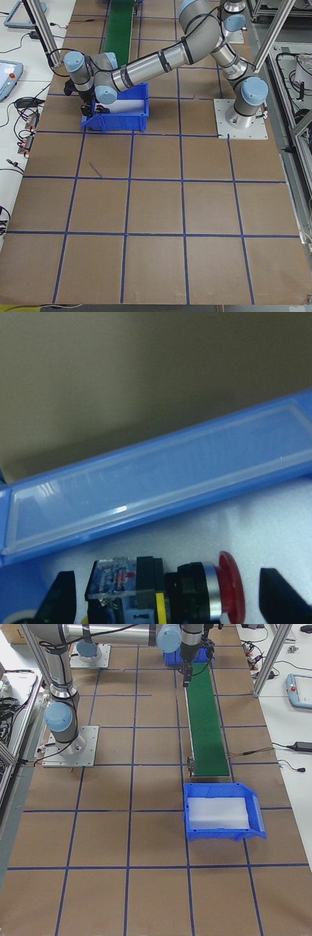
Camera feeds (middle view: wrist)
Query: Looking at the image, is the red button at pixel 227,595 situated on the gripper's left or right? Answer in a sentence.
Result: For alignment with the red button at pixel 227,595, the direction of travel is right.
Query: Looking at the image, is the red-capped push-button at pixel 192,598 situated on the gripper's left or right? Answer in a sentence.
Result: For alignment with the red-capped push-button at pixel 192,598, the direction of travel is right.
